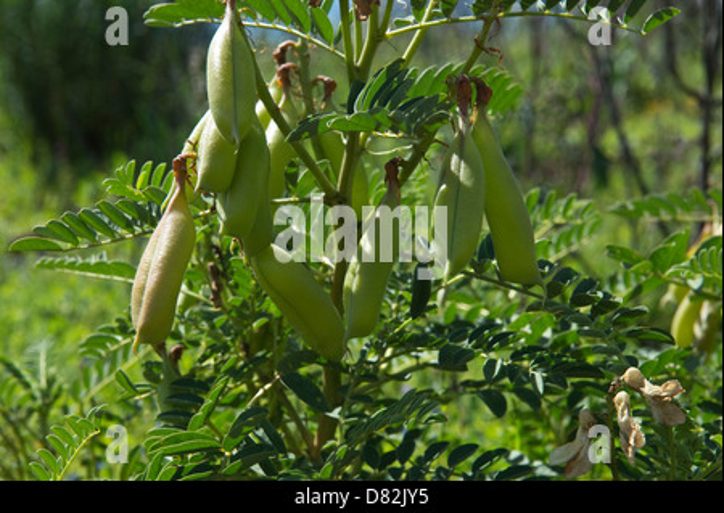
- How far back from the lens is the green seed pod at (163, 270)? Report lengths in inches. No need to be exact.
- 17 inches
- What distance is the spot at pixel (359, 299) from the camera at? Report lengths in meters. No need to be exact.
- 0.46 meters
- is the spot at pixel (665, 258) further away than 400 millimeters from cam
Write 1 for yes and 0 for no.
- 1
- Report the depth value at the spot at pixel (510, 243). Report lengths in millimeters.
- 445 millimeters
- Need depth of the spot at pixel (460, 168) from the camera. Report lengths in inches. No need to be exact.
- 17 inches
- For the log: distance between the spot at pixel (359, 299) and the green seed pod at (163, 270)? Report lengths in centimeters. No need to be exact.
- 7 centimeters
